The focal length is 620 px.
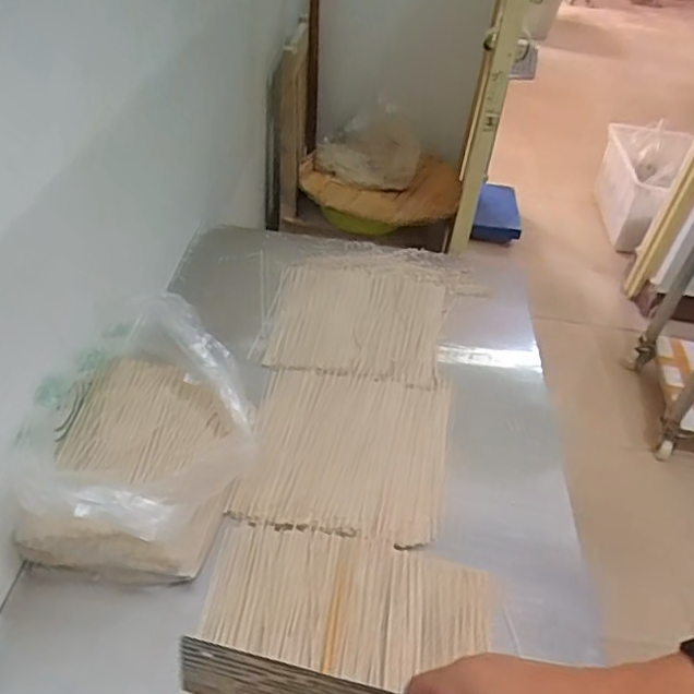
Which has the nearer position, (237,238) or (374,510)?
(374,510)

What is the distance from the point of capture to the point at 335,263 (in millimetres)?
1093

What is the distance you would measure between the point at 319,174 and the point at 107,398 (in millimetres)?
1209

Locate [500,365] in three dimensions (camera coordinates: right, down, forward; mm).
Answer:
(439, 52, 1784)

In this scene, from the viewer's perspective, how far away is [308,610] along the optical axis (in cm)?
62.2

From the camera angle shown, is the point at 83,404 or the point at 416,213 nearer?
the point at 83,404

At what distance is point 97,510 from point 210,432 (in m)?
0.279

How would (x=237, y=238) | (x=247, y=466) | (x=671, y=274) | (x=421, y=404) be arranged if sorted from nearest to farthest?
1. (x=247, y=466)
2. (x=421, y=404)
3. (x=237, y=238)
4. (x=671, y=274)

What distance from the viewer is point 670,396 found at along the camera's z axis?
1958 millimetres

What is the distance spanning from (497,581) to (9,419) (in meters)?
1.111

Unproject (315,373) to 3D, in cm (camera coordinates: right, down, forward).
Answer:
(-4.4, 3.8, 87.7)

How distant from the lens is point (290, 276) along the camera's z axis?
1050 millimetres

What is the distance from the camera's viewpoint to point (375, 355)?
90.3cm

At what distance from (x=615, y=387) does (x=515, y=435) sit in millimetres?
377

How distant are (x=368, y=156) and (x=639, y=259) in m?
1.322

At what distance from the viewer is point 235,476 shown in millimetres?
696

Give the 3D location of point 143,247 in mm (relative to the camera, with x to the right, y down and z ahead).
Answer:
(-547, -268, 1674)

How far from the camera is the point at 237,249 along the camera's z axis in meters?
1.101

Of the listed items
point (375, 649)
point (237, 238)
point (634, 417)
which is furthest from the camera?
point (634, 417)

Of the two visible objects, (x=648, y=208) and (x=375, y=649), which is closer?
(x=375, y=649)

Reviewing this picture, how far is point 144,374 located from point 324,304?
30.9cm

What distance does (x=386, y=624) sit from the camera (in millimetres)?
621

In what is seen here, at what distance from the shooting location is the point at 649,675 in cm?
36.3
